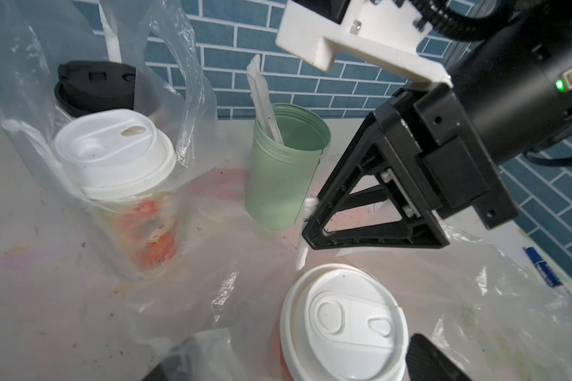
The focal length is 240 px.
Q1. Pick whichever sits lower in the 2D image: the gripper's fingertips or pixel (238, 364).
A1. pixel (238, 364)

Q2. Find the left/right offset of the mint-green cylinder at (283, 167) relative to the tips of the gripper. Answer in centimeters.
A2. 2.6 centimeters left

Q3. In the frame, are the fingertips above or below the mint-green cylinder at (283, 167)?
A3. below

